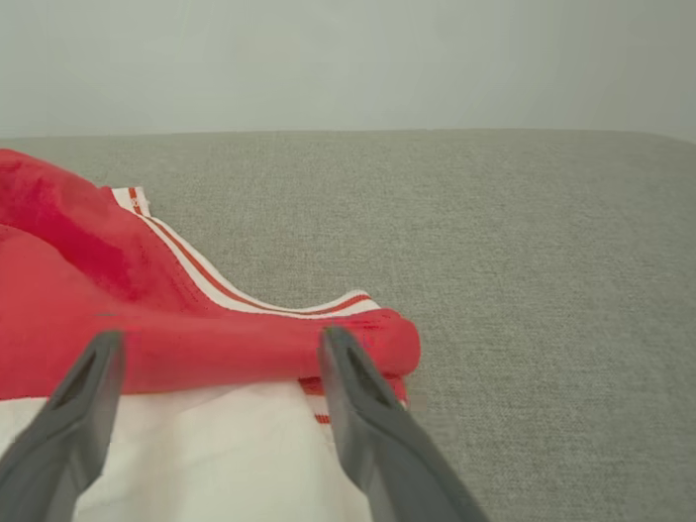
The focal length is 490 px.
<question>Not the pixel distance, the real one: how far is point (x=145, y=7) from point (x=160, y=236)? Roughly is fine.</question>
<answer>36 centimetres.</answer>
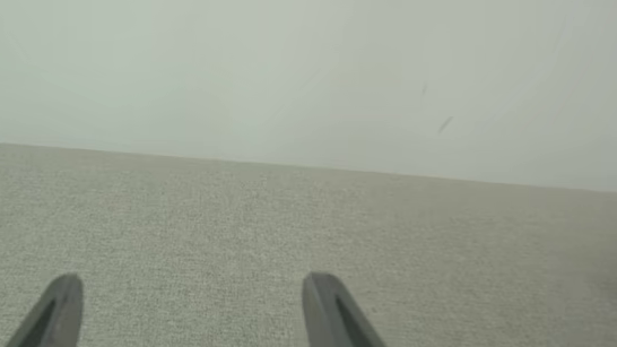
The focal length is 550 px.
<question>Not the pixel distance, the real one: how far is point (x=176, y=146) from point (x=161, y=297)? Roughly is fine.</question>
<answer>39 centimetres.</answer>
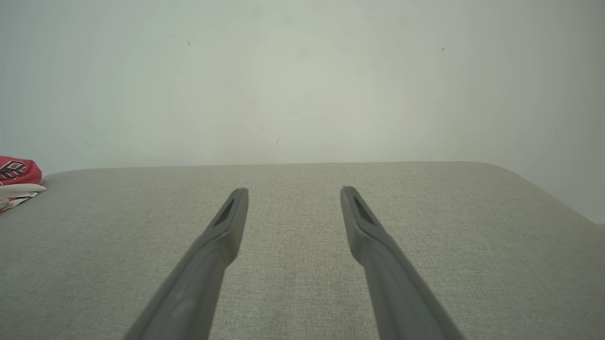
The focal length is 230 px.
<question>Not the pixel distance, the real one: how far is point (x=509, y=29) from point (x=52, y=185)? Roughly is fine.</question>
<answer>102 centimetres.</answer>
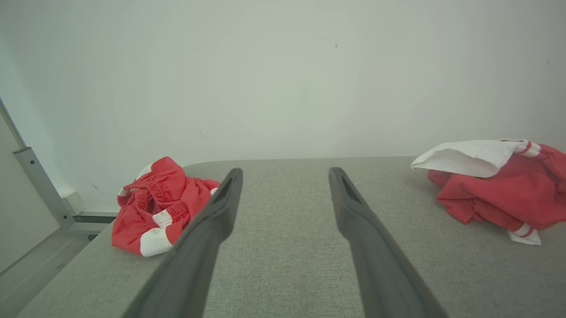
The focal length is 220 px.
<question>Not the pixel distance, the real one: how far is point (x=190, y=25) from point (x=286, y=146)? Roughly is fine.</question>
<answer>42 centimetres.</answer>
